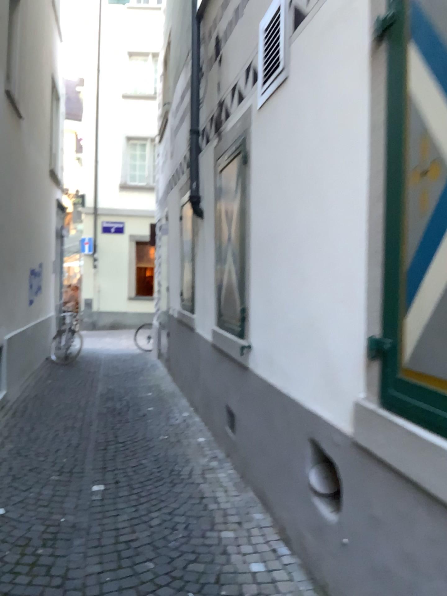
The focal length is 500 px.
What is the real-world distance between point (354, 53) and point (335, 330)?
3.70ft

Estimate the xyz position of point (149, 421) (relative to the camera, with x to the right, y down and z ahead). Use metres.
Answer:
(-0.73, 1.29, 4.95)

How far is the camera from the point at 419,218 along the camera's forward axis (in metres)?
1.55

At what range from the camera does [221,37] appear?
14.2 feet

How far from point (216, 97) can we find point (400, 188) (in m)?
3.25

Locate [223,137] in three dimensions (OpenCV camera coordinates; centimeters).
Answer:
(1, -131, 424)

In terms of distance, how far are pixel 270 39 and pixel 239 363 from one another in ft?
7.24

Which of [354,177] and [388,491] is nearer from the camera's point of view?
[388,491]

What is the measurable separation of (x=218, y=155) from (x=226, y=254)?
88 cm

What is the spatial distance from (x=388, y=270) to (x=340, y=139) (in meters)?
0.67

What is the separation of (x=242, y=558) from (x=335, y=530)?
621 millimetres

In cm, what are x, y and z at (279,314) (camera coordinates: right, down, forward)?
(33, 13, 291)

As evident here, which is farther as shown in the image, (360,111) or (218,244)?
(218,244)

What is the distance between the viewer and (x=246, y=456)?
11.7ft

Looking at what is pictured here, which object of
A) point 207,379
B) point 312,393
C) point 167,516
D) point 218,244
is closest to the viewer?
point 312,393

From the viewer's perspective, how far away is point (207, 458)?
3.93 metres

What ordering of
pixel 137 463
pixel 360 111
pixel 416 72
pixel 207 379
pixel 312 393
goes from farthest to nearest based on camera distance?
1. pixel 207 379
2. pixel 137 463
3. pixel 312 393
4. pixel 360 111
5. pixel 416 72

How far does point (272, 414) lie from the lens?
9.77 feet

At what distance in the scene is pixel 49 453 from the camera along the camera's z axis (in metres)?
4.00

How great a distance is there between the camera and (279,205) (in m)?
2.89

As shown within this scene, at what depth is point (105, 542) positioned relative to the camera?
2678mm

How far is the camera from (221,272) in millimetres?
4422

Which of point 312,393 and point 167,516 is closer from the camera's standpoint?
point 312,393
